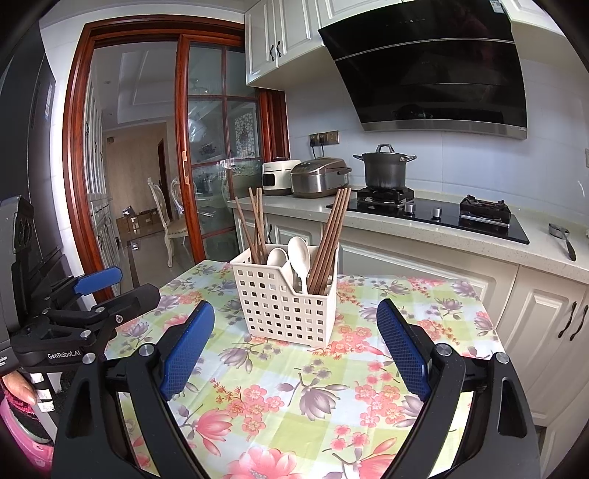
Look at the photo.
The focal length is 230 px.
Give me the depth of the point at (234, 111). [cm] about 145.3 centimetres
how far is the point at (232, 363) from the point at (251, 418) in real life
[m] about 0.110 metres
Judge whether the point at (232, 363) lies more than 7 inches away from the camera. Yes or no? yes
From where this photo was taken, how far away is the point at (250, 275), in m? about 0.325 metres
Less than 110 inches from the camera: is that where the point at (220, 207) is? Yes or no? yes
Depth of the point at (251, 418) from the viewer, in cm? about 22.1 centimetres
